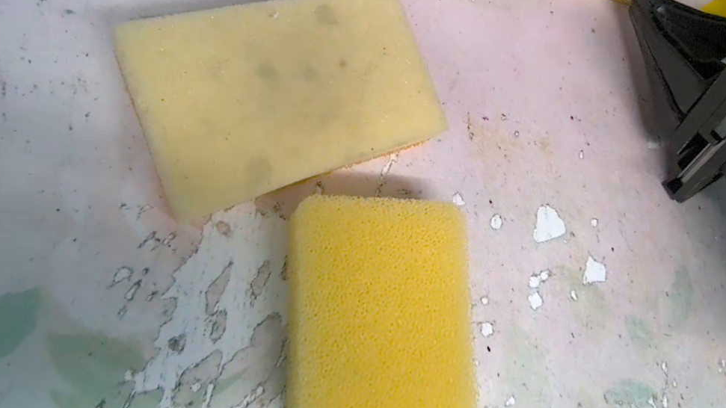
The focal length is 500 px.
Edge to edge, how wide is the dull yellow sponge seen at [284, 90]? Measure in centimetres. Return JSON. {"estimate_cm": 6.8}
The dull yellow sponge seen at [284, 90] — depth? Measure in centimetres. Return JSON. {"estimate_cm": 19.6}
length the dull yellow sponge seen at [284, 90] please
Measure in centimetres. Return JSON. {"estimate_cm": 11.2}
